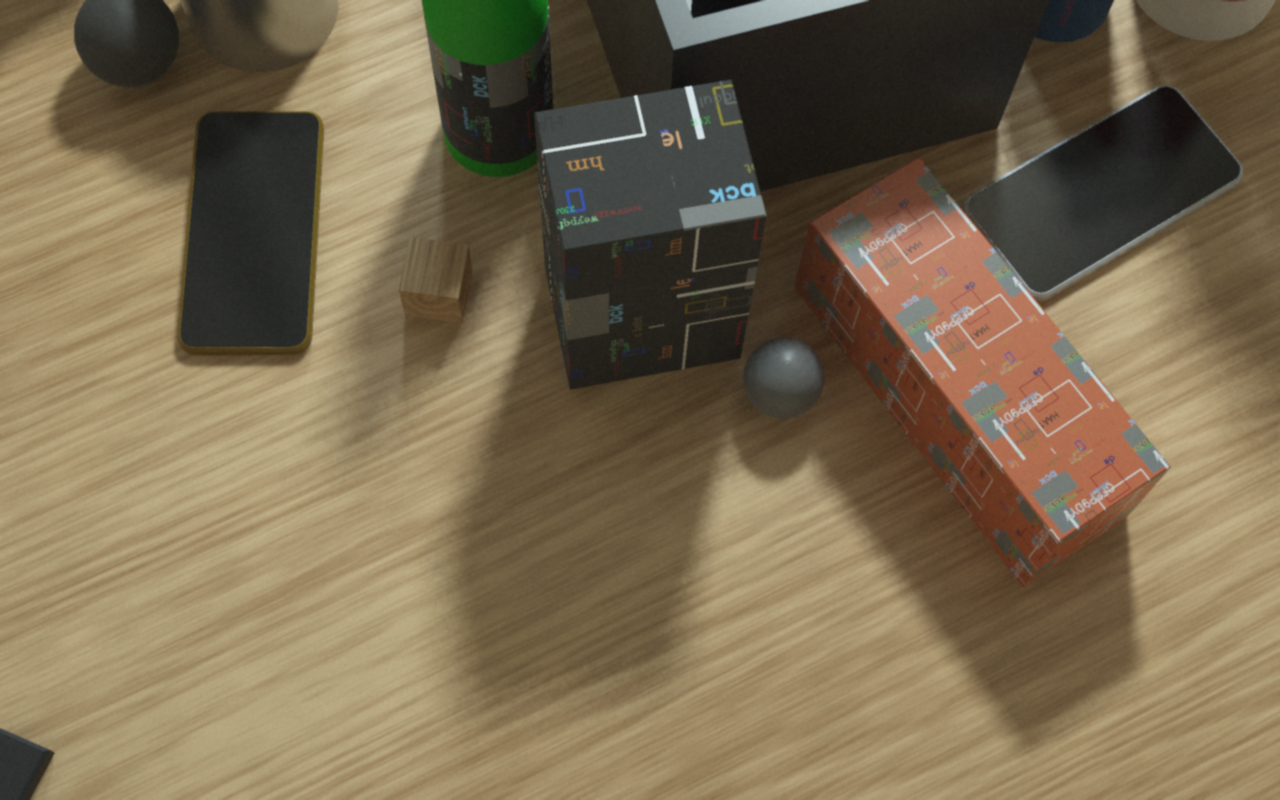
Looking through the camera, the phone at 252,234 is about 982 millimeters away.
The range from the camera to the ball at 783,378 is 921 millimeters.
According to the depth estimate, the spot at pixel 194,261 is 975 millimeters from the camera.
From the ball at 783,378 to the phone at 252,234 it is 302 millimeters.
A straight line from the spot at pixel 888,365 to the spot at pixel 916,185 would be 93 millimeters long.
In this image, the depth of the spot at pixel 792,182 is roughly 1008 millimeters.
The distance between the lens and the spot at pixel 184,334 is 959 millimeters.
